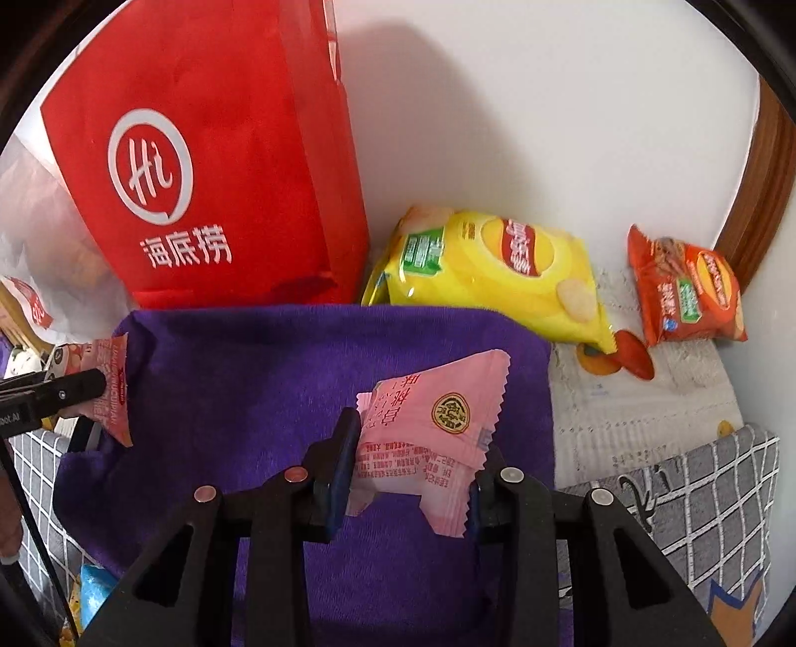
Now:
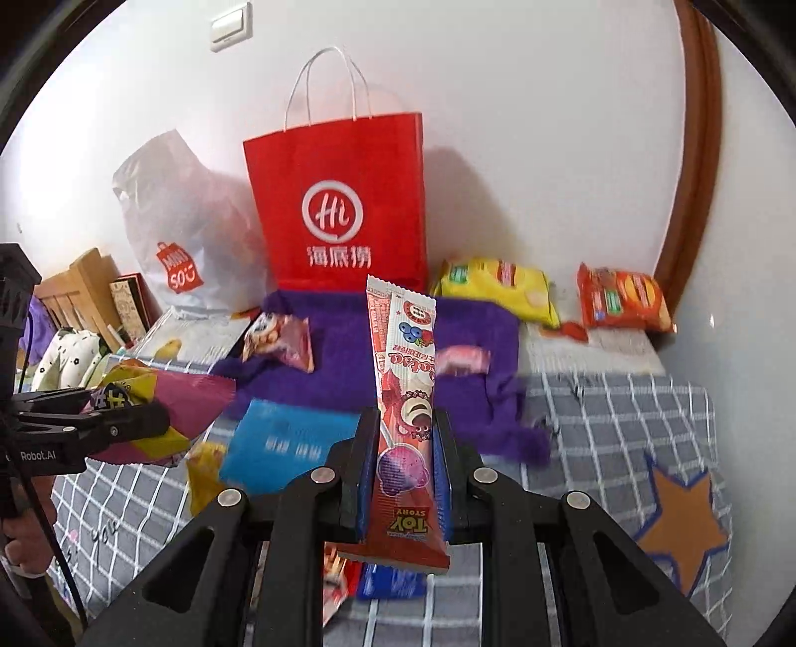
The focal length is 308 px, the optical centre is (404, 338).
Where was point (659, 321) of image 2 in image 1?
[734, 328]
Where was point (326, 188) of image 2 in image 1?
[131, 126]
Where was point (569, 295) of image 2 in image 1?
[613, 278]
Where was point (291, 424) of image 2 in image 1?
hidden
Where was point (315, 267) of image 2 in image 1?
[161, 270]
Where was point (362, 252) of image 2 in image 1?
[212, 236]
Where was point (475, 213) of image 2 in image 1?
[453, 131]
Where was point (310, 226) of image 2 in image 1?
[127, 201]
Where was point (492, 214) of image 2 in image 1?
[486, 133]
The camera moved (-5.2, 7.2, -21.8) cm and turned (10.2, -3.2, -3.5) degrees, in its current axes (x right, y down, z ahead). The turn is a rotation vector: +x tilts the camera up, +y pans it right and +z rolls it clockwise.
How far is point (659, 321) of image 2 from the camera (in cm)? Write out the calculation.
Match in image 1: (734, 328)
Lens distortion: too large to triangulate
Depth by eye ≈ 38.0 cm
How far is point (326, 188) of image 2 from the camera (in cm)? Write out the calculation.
Match in image 1: (131, 126)
Lens distortion: too large to triangulate
Depth by eye ≈ 33.4 cm
